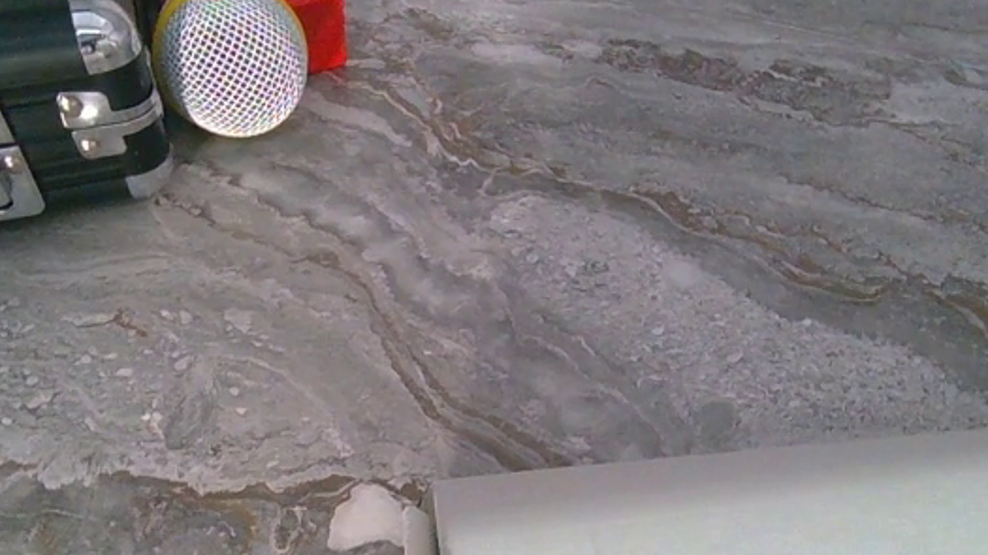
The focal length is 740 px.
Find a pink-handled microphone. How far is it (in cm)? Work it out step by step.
Location: (230, 47)
Edges: (156, 28), (292, 9)
Apparent size = √((292 − 156)² + (28 − 9)²) = 137 px
Actual size ≈ 4.4 cm
Distance from the camera = focal length × actual size / apparent size = 740 × 4.4 / 137 = 23.8 cm
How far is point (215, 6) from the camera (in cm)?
23.1
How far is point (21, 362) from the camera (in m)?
0.205
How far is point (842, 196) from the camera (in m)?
0.261
